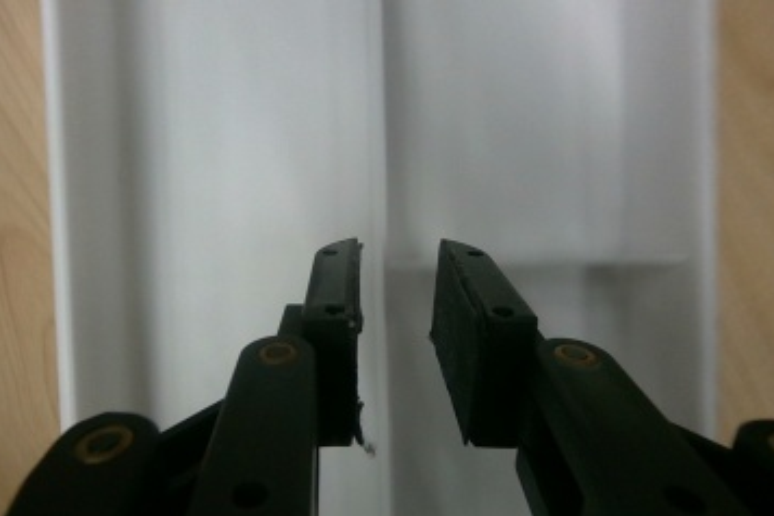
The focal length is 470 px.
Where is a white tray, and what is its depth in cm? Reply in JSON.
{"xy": [272, 129], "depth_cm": 14.0}
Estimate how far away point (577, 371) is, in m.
0.067
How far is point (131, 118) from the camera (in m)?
0.139
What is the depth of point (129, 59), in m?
0.138
